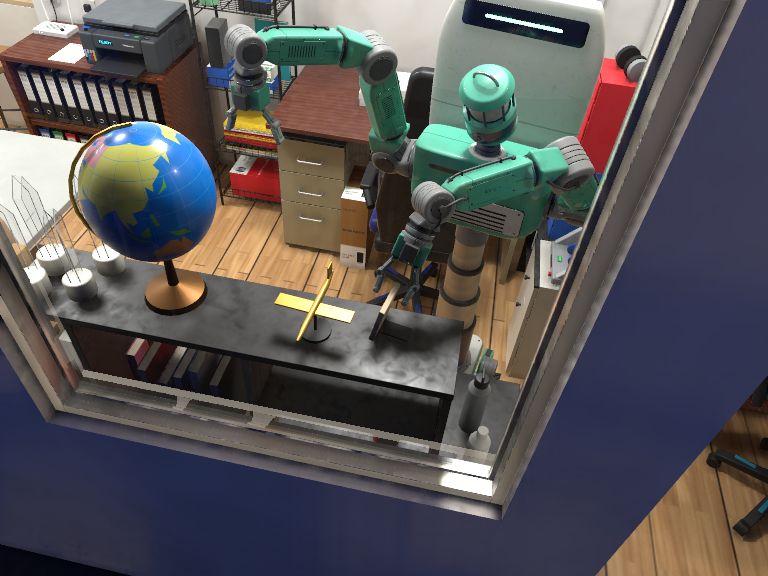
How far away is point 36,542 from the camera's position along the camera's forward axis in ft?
6.64

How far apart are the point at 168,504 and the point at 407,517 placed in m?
0.66

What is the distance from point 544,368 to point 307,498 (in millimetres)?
700

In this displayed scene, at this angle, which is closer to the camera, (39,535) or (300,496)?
(300,496)

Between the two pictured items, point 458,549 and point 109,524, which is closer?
point 458,549

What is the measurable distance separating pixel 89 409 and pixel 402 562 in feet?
2.81

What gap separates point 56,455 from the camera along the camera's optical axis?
1.49 metres

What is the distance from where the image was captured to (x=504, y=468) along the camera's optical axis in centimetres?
119.1

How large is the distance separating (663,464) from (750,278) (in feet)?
1.42

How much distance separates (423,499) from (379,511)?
0.403ft

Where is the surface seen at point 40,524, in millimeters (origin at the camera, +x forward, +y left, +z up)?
(1885, 1089, -750)

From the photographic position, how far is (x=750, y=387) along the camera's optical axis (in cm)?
85.0

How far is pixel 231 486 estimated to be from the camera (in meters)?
1.42

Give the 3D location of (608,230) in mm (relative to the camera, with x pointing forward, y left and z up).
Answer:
(755, -285, 73)

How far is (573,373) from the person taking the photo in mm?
902

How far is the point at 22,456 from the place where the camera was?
1.53 meters

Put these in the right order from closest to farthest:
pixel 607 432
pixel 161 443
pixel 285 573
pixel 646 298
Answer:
pixel 646 298 < pixel 607 432 < pixel 161 443 < pixel 285 573

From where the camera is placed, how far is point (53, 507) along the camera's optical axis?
175.3cm

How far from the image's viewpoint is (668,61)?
24.26 inches

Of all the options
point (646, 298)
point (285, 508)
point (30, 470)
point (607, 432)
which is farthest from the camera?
point (30, 470)

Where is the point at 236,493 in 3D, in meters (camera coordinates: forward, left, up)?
(1.437, 0.356, -0.497)

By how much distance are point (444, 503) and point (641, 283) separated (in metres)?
0.74
